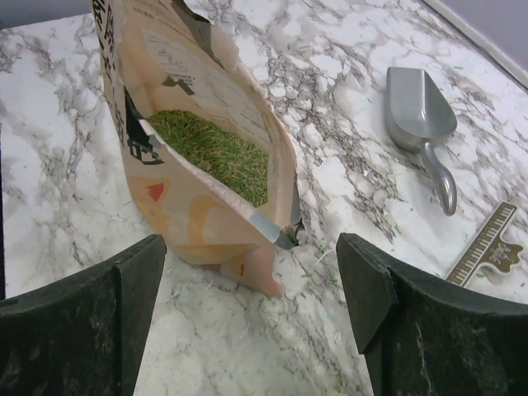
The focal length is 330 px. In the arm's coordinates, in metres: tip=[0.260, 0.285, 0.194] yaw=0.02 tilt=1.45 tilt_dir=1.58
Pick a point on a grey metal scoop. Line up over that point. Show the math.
Grey metal scoop: at (421, 119)
Where the gripper would land: (247, 323)
Offset right in the picture ≈ 0.230 m
Offset up in the picture ≈ 0.257 m
Picture right, in the arm's axes = (cos(yaw), sin(yaw)) = (cos(0.02), sin(0.02)) = (1.000, 0.020)
Picture up, in the arm's axes = (-sin(yaw), cos(yaw)) = (-0.020, 1.000)
Move = offset right * picture right + offset up * picture up = 0.230 * (1.000, 0.020) + 0.257 * (-0.020, 1.000) = (0.225, 0.262) m
New position = tip + move = (0.260, 0.285) + (0.225, 0.262) = (0.485, 0.547) m
Length of the move = sqrt(0.225^2 + 0.262^2) = 0.345 m
Lined up before the move (within 0.02 m)? 0.345 >= 0.02, so no
